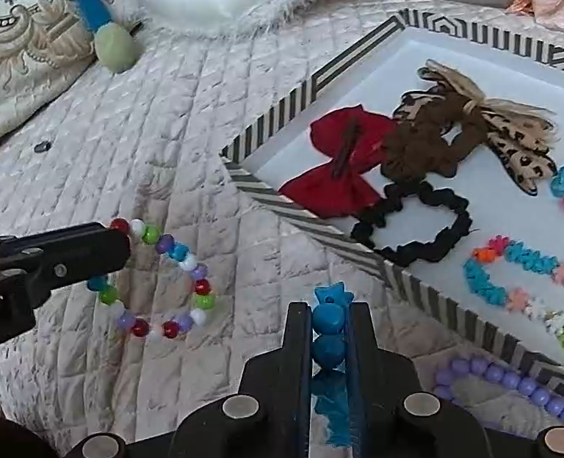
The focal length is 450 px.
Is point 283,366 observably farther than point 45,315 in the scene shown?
No

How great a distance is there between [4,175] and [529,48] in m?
0.596

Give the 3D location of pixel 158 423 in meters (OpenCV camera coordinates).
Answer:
(-0.073, 0.113, 0.240)

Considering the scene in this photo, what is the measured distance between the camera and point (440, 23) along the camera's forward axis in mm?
352

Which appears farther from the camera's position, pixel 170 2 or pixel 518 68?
pixel 170 2

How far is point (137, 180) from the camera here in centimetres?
38.2

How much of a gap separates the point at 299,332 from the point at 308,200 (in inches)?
7.37

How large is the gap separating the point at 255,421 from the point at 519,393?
173 mm

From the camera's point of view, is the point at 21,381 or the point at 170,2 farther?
the point at 170,2

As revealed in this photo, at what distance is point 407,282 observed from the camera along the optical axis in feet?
0.715

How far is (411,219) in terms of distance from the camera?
10.73 inches

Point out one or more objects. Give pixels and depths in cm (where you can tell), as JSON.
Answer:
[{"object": "purple bracelet", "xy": [512, 382]}, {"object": "leopard-print bow", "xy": [520, 129], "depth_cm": 25.0}, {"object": "black scrunchie", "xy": [416, 224], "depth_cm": 26.9}, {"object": "red fabric bow", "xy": [343, 165], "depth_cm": 29.2}]

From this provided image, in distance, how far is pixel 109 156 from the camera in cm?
43.3

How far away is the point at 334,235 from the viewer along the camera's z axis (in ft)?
0.807

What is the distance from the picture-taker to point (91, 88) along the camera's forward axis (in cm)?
56.6

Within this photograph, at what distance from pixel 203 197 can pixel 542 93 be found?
11.05 inches

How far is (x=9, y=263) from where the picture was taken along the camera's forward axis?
0.135 metres

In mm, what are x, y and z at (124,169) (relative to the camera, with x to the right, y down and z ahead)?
(-149, -54, 407)
